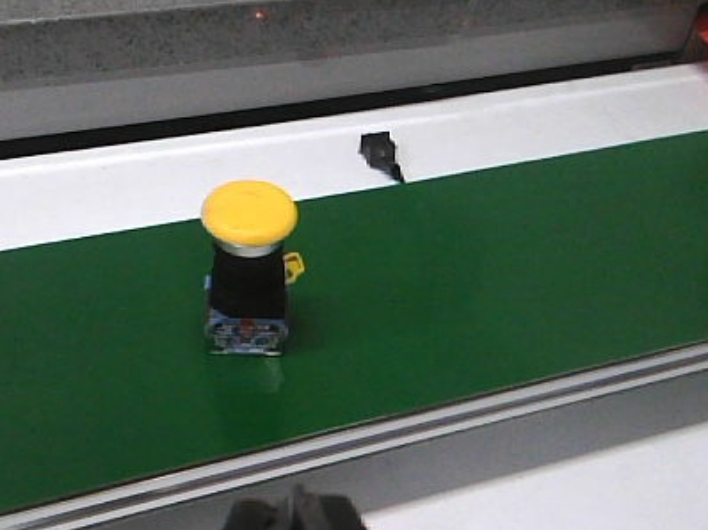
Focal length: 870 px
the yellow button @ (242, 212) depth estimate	13.3 inches
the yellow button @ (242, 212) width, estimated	1.5 inches
